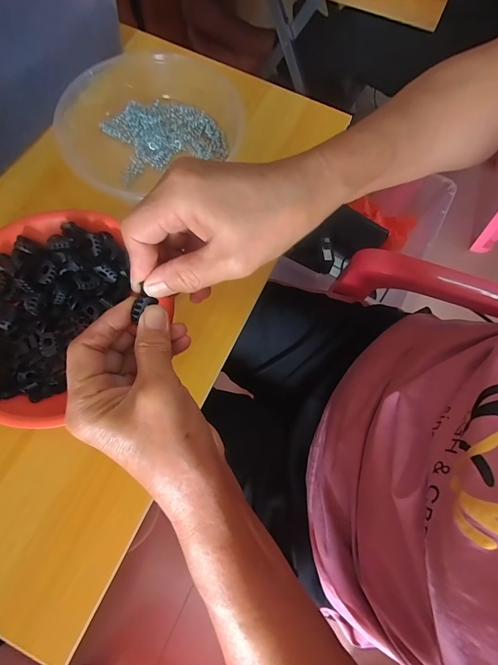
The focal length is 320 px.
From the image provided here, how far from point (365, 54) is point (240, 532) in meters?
0.866

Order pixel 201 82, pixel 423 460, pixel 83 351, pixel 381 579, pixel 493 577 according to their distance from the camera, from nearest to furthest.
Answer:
pixel 493 577, pixel 83 351, pixel 423 460, pixel 381 579, pixel 201 82

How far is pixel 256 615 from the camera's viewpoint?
0.184 metres

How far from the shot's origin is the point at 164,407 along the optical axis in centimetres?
17.9

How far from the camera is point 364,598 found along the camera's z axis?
10.84 inches

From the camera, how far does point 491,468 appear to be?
16.0 cm

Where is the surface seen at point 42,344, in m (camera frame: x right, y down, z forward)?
(-0.179, 0.011, 0.281)

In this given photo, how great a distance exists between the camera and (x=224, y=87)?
1.231 ft

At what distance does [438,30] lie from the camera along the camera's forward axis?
52.0cm

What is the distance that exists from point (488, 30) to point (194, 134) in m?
0.545

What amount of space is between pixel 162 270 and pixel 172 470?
0.117m

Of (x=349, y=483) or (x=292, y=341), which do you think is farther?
(x=292, y=341)

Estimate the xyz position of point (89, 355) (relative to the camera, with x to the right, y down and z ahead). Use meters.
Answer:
(-0.096, 0.014, 0.195)

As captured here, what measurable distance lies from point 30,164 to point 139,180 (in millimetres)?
121

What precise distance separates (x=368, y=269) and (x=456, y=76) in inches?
7.96

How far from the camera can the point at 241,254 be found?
0.188 metres

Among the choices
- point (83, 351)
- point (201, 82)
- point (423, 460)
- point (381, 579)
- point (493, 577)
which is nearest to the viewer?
point (493, 577)

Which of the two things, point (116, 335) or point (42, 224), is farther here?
point (42, 224)

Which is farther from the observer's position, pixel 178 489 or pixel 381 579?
pixel 381 579

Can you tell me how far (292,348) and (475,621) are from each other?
0.305 meters

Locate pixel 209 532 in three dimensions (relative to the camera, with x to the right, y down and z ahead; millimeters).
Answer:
(-22, 110, 180)

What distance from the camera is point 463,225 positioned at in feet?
2.900

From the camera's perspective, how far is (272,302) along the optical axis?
1.338ft
